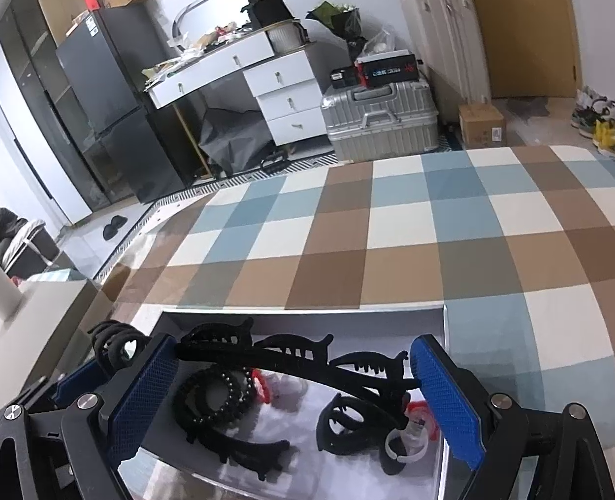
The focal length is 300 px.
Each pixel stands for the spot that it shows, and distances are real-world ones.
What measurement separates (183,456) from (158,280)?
237 mm

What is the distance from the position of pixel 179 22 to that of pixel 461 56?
1701 mm

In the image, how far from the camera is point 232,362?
4.11 inches

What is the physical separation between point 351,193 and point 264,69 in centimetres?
127.4

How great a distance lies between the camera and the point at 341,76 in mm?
1172

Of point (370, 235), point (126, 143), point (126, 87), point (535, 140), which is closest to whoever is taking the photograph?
point (370, 235)

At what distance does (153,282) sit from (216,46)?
4.799 ft

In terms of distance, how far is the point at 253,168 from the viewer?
66.84 inches

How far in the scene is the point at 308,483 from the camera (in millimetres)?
135

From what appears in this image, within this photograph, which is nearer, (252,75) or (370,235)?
(370,235)

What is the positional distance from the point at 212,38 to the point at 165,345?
172.1 centimetres

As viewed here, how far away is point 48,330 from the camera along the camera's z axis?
265 millimetres

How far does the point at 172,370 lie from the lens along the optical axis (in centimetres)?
9.8

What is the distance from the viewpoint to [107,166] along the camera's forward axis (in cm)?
195.5

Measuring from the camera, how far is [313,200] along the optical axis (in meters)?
0.364

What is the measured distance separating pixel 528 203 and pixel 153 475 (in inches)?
15.83

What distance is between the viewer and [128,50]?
1.333m

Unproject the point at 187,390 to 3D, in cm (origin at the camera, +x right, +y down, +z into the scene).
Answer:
(-8.7, 10.3, 19.2)

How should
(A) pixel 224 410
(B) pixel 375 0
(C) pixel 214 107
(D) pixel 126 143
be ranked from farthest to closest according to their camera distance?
1. (C) pixel 214 107
2. (D) pixel 126 143
3. (B) pixel 375 0
4. (A) pixel 224 410

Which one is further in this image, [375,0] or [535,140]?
[375,0]

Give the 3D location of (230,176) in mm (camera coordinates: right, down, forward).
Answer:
(-459, -442, 1746)

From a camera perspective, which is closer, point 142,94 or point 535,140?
point 535,140

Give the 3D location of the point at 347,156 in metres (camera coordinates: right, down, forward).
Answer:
(0.176, -0.407, 1.273)
